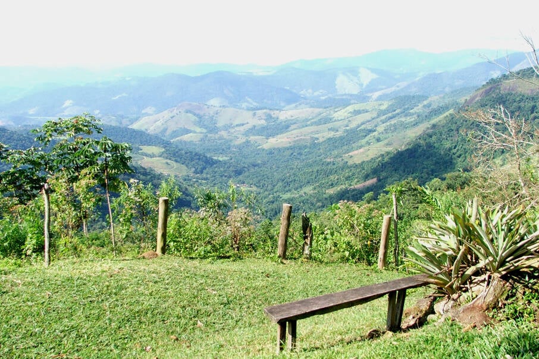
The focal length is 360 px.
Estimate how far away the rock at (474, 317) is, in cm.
341.0
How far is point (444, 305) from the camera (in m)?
3.881
